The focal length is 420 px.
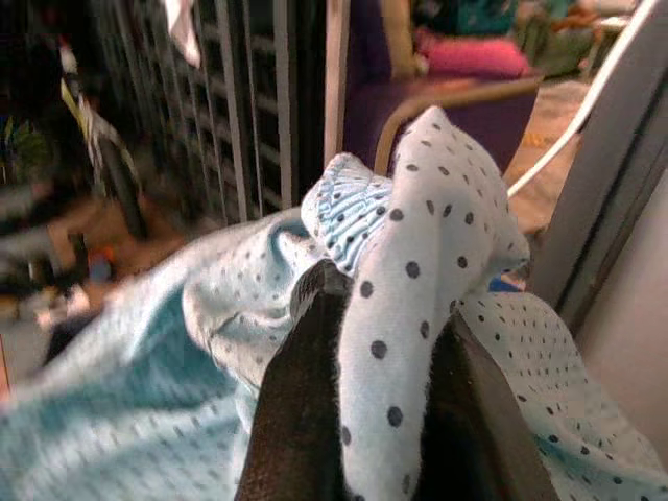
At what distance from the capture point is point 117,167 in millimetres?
1218

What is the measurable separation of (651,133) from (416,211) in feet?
1.53

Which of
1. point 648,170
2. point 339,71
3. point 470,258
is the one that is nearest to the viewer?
point 470,258

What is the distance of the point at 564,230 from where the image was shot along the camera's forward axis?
502 mm

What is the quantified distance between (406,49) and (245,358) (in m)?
1.30

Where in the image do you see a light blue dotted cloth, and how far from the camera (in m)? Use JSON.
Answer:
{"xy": [419, 272], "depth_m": 0.059}

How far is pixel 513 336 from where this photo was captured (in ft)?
0.40

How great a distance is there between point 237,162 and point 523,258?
43.55 inches

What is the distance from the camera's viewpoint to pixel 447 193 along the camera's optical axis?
6.5 centimetres

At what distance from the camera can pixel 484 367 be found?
0.07m

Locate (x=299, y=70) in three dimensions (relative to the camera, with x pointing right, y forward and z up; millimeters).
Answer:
(-77, 933, 380)

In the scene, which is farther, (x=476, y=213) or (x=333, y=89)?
(x=333, y=89)

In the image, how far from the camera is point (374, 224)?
74 mm

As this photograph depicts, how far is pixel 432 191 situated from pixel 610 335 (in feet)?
2.04

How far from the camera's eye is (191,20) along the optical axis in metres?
1.05

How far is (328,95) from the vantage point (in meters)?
0.99

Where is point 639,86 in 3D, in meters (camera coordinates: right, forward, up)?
(0.283, 0.395, 0.146)

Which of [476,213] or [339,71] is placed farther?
[339,71]
